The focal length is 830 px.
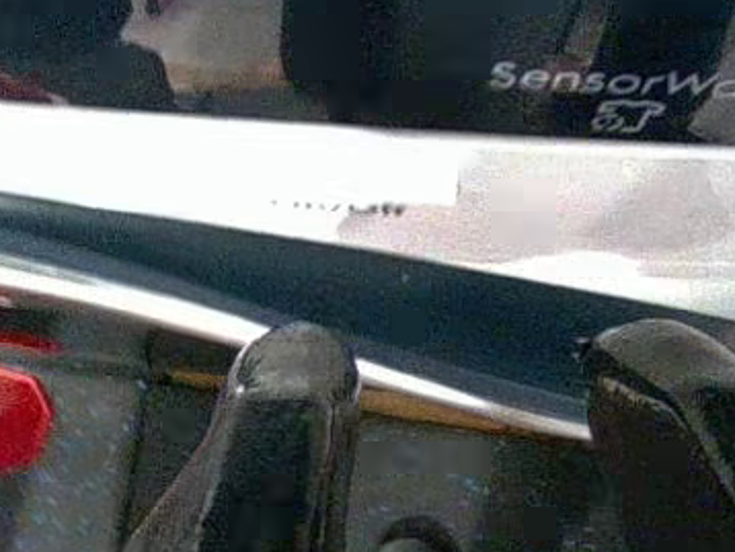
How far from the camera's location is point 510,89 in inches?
3.43

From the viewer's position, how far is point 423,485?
62.5 centimetres

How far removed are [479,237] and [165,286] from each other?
53 millimetres

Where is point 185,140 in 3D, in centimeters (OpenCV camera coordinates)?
(-2.2, -1.6, 9.9)

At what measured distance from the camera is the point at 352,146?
0.098m

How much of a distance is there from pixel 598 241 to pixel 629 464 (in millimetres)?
53

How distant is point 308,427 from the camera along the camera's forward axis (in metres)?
0.073

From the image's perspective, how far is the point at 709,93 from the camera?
0.285 feet

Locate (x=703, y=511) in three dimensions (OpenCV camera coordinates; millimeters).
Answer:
(28, 20, 70)

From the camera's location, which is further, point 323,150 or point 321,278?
point 321,278

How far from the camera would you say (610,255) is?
140 mm

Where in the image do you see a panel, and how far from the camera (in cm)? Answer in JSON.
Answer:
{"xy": [649, 83], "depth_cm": 8.6}

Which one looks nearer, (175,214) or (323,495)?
(323,495)

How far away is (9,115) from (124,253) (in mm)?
47

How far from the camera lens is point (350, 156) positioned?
101 mm

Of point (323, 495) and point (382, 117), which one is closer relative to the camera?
point (323, 495)

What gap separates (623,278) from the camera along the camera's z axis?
15.4 centimetres
